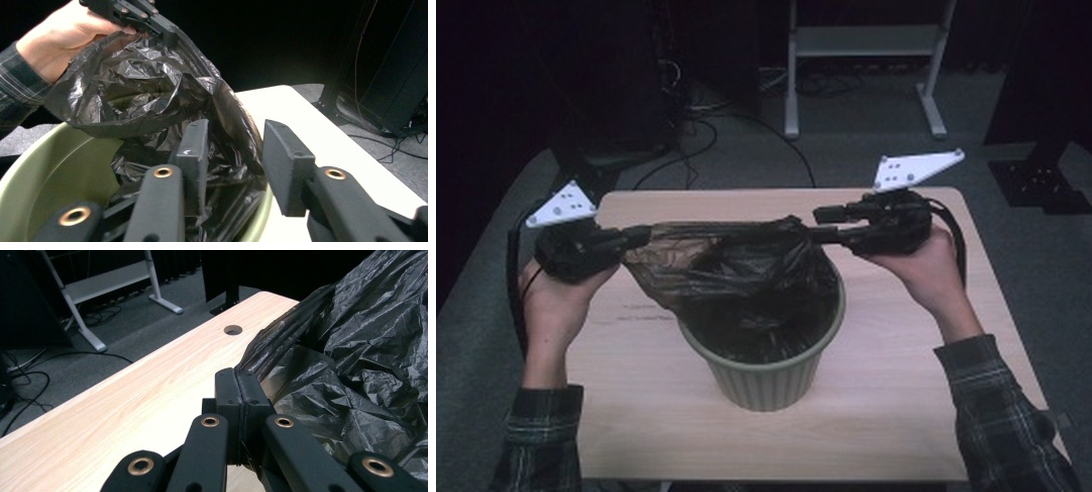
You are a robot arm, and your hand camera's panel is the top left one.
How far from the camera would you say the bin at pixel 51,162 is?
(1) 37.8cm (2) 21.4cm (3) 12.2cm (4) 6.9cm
(2) 21.4cm
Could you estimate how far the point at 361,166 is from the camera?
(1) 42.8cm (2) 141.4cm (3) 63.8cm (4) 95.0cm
(1) 42.8cm
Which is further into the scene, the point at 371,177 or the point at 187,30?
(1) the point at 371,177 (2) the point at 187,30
(2) the point at 187,30
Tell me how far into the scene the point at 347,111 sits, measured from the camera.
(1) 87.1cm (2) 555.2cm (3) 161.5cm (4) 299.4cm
(3) 161.5cm
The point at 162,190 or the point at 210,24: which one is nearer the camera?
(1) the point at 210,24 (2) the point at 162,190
(2) the point at 162,190
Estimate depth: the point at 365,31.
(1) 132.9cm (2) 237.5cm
(1) 132.9cm
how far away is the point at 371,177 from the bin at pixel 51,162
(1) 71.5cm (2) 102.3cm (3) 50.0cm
(3) 50.0cm
